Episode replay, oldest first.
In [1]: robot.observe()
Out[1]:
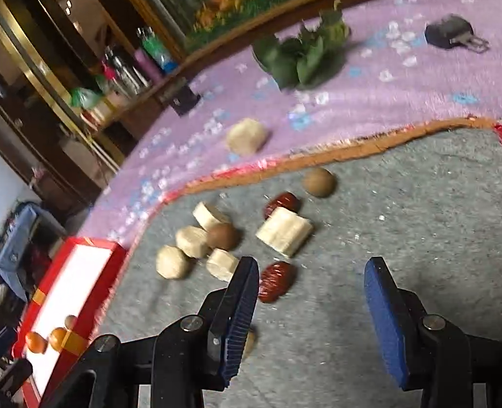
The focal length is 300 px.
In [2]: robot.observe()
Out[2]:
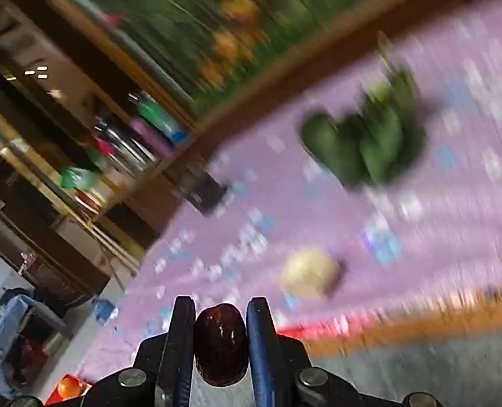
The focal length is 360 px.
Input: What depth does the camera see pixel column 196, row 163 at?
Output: In camera coordinates, pixel column 196, row 163 has a depth of 1662 mm.
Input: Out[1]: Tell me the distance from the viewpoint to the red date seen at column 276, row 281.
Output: The red date seen at column 276, row 281 is at a depth of 187 mm.
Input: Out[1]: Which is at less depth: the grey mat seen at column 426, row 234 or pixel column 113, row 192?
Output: Weighing the grey mat seen at column 426, row 234 against pixel column 113, row 192 for camera distance, the nearer is the grey mat seen at column 426, row 234.
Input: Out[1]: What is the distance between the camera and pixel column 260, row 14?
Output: The camera sees pixel column 260, row 14 at a depth of 1205 mm.
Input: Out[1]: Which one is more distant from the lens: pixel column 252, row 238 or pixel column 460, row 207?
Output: Of the two, pixel column 252, row 238 and pixel column 460, row 207, the farther is pixel column 252, row 238.
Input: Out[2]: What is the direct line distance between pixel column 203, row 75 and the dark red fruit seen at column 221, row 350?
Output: The distance of pixel column 203, row 75 from the dark red fruit seen at column 221, row 350 is about 1520 mm.
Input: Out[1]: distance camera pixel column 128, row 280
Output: Pixel column 128, row 280 sits 316 mm from the camera.
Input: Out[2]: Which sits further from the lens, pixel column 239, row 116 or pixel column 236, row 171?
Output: Comparing how far pixel column 236, row 171 and pixel column 239, row 116 are from the camera, the farther is pixel column 239, row 116.
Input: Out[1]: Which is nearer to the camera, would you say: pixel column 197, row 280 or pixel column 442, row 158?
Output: Looking at pixel column 197, row 280 and pixel column 442, row 158, the camera sits closer to pixel column 442, row 158.
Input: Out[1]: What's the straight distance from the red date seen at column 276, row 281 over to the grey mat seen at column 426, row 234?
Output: The direct distance between the red date seen at column 276, row 281 and the grey mat seen at column 426, row 234 works out to 97 mm.
